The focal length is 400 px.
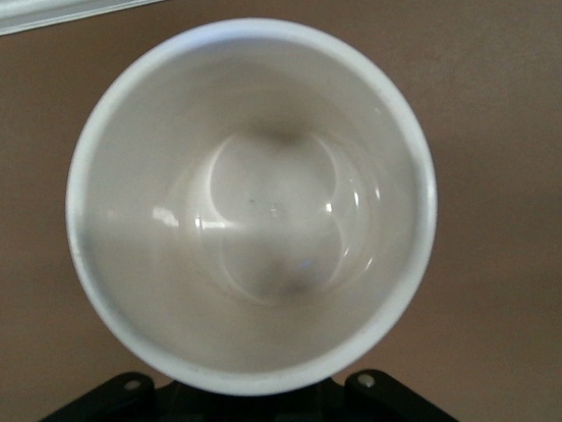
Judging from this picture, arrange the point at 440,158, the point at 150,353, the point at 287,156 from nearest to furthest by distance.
the point at 150,353
the point at 287,156
the point at 440,158

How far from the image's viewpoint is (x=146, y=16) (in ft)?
0.921

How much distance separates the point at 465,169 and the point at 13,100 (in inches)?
13.34

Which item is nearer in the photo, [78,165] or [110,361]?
[78,165]

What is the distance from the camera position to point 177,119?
0.132m

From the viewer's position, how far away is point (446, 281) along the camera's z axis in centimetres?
29.4

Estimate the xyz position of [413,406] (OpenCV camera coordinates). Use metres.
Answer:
(0.034, 0.050, 0.102)

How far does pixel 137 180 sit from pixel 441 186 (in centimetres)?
22.7

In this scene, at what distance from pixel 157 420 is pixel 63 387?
283mm

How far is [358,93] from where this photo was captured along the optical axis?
111 millimetres

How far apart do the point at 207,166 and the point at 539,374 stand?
0.979 ft

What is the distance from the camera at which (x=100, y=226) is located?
110 mm

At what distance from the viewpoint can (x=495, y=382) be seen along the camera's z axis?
0.302 meters

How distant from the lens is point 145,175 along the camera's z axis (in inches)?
5.25

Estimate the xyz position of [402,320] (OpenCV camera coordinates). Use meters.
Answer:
(0.092, 0.083, 0.300)

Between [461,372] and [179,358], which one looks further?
[461,372]

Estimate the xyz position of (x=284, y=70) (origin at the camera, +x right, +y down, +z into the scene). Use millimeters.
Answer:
(1, -43, 119)

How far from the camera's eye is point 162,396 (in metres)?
0.115

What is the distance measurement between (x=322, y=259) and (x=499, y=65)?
0.675ft

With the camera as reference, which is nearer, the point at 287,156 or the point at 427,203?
the point at 427,203

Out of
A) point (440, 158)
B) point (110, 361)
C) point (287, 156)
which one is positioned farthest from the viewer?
point (110, 361)

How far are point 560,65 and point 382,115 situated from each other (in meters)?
0.246

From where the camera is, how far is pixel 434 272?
0.964ft
